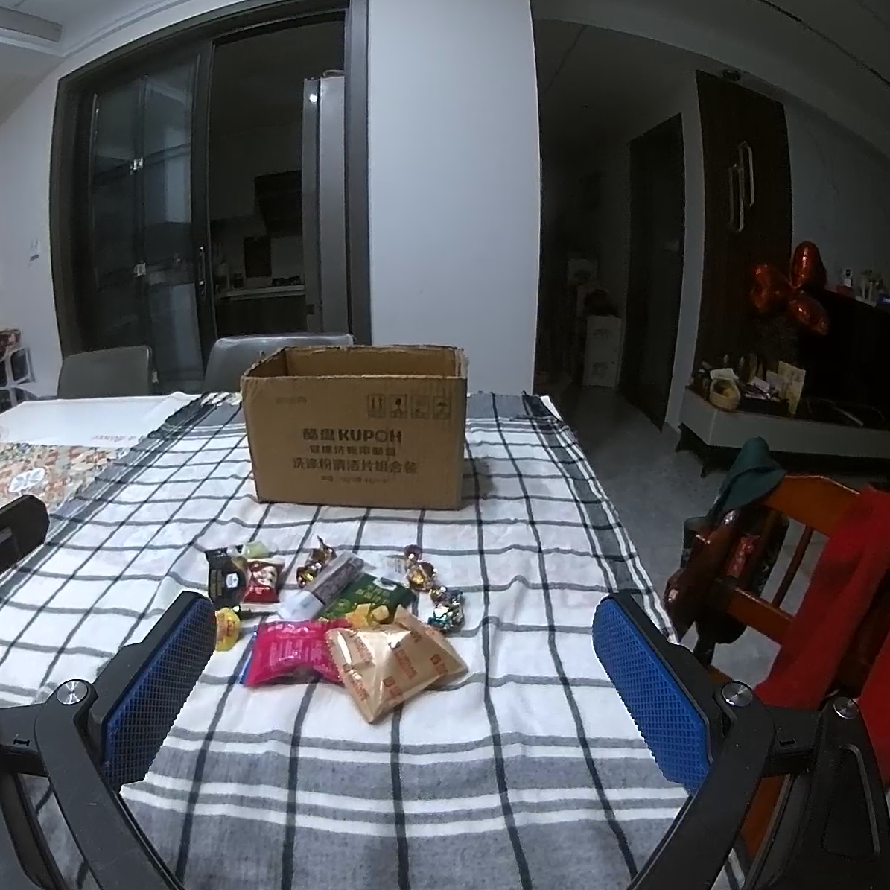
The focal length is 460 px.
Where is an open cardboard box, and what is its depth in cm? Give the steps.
Position in the image: (357, 430)
Edge pixels: (246, 427), (465, 427)
Span in pixels = 465 - 246 = 219 px
True span: about 23.1 cm
Distance from the camera = focal length * true span / span in pixels = 460 * 23.1 / 219 = 48.5 cm
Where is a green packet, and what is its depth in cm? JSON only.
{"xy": [368, 599], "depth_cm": 35.6}
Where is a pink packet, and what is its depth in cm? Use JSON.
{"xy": [291, 652], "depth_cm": 28.6}
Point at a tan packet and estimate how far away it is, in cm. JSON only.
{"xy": [390, 663], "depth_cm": 27.1}
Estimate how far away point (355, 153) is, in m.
1.346
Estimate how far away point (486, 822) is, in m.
0.191
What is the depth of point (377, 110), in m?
1.260
